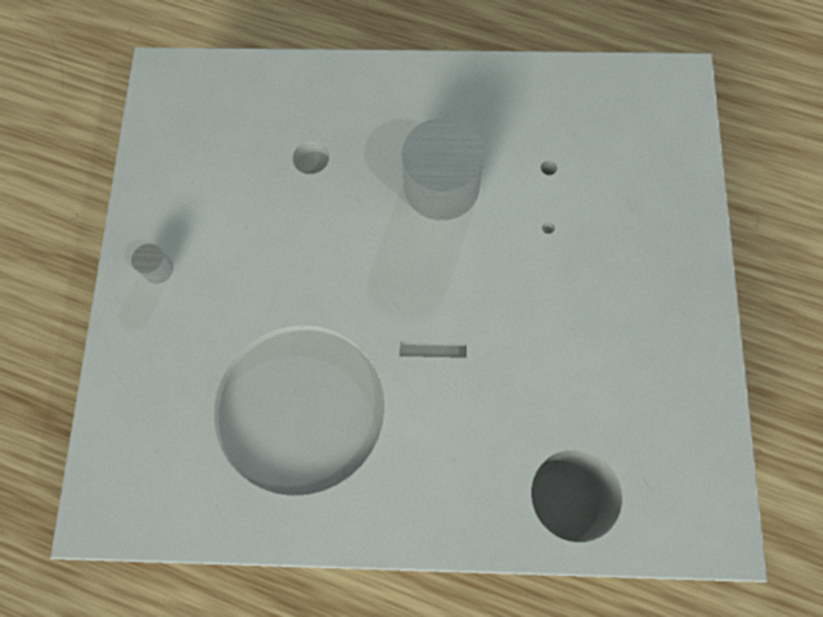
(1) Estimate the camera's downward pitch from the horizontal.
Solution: Approximately 73 degrees
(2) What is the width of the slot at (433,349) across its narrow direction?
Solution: Approximately 0.2 in
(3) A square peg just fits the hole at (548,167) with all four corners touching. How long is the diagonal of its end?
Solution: Approximately 0.2 in
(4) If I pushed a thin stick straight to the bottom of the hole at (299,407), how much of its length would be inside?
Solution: Approximately 0.2 in
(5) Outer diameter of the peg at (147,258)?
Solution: Approximately 0.4 in
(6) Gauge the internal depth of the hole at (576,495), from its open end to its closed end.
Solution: Approximately 1.2 in
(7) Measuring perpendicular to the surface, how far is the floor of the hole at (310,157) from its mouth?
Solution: Approximately 0.3 in
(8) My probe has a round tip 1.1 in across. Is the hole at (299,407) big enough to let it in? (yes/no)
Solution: Yes
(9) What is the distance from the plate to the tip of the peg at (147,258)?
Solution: Approximately 0.4 in
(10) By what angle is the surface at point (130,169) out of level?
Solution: Approximately 0 degrees
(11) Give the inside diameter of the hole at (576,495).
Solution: Approximately 1.0 in
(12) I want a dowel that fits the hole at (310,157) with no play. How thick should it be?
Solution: Approximately 0.5 in
